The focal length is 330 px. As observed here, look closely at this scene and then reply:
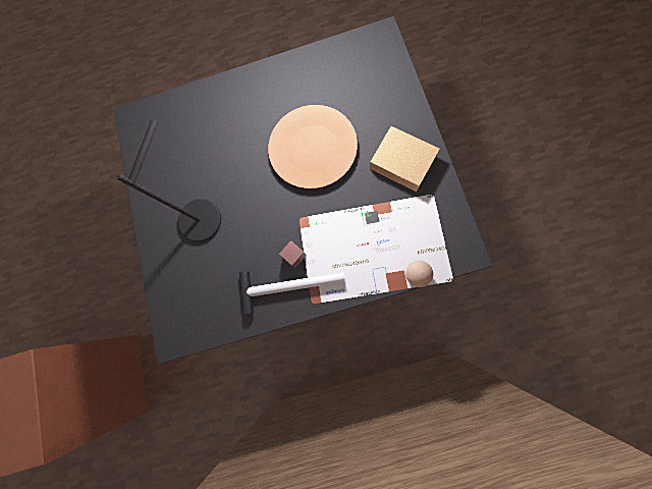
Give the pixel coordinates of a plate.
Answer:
(313, 146)

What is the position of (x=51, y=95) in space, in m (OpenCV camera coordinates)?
(-1.785, -0.970, 2.139)

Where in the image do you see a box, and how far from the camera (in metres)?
[403, 158], 0.863 metres

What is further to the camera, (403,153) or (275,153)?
(275,153)

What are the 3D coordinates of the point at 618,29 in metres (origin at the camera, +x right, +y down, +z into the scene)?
(1.649, -1.213, 1.853)

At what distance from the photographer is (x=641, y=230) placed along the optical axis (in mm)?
1649

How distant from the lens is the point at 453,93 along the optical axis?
187.7 centimetres

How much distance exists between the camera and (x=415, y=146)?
86.6 cm

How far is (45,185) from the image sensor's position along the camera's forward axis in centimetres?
202.1

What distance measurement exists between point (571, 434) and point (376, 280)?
49.0 cm

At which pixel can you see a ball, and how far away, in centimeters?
(419, 273), 78.5 centimeters

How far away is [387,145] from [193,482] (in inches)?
72.04

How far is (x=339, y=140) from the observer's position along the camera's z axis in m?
0.931

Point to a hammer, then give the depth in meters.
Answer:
[280, 286], 0.852 meters

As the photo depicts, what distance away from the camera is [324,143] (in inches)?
36.87

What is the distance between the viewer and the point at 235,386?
169.8 cm

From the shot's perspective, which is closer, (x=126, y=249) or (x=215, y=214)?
(x=215, y=214)

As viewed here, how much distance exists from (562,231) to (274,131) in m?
1.571

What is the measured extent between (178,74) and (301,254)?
1862mm

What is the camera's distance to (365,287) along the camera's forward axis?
2.809 feet

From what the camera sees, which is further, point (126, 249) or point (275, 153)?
point (126, 249)
